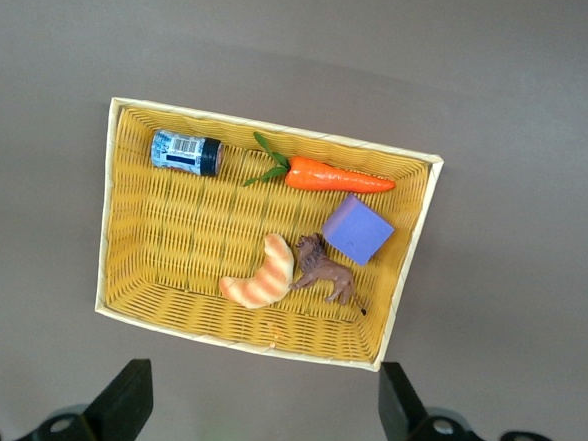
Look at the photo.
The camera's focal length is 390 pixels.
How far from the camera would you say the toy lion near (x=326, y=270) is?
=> 515 mm.
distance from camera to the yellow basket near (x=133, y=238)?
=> 529 mm.
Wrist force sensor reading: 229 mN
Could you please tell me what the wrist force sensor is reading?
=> The wrist force sensor is reading 229 mN.
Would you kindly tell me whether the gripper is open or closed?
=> The gripper is open.
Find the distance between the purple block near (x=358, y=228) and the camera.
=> 474 mm.
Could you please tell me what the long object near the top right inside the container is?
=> A toy carrot
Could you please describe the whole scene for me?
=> A yellow woven basket with a pale rim sits on a plain grey surface. Inside it are a toy carrot, a blue-labelled cylindrical container with a dark end, a purple block, a croissant and a brown lion figure. Two black gripper fingers are visible at the bottom of the view.
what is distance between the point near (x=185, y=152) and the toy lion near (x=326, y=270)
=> 233 mm.
